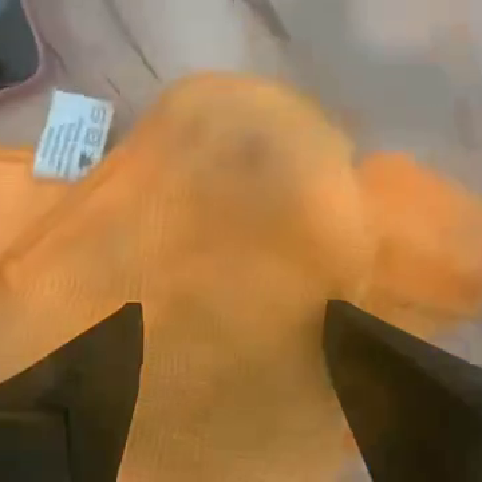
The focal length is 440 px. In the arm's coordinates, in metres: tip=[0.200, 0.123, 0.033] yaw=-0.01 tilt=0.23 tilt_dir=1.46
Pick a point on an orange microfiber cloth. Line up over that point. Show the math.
Orange microfiber cloth: at (225, 225)
Where the gripper would land: (227, 298)
Offset right in the picture ≈ 0.000 m
Offset up in the picture ≈ 0.021 m
Picture right, in the arm's axes = (cos(yaw), sin(yaw)) = (cos(-0.01), sin(-0.01)) = (1.000, -0.010)
Picture up, in the arm's axes = (-sin(yaw), cos(yaw)) = (0.010, 1.000)
Move = offset right × picture right + offset up × picture up = 0.000 × (1.000, -0.010) + 0.021 × (0.010, 1.000) = (0.000, 0.021) m
Goal = tip + move = (0.200, 0.123) + (0.000, 0.021) = (0.200, 0.144) m
Distance to move = √(0.000² + 0.021²) = 0.021 m
Lined up before the move (within 0.02 m)? 0.021 ≥ 0.02, so no
